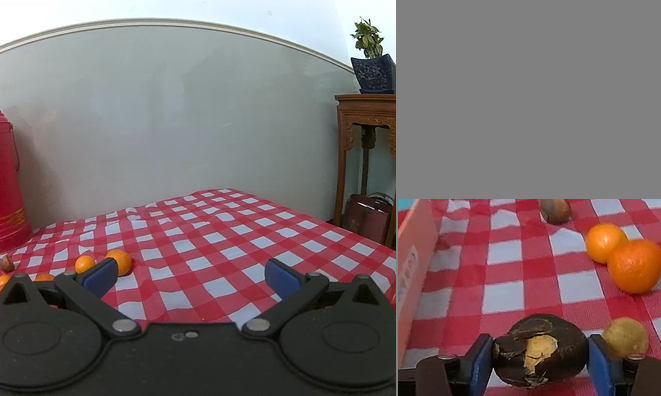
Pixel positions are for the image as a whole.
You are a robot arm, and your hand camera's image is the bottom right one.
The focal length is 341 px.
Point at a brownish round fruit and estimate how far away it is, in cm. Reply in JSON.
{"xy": [555, 209], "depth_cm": 31.9}
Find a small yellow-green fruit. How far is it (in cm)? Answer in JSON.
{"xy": [625, 336], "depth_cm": 17.0}
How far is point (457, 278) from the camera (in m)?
0.276
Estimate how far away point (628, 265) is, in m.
0.216
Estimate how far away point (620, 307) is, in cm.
22.3
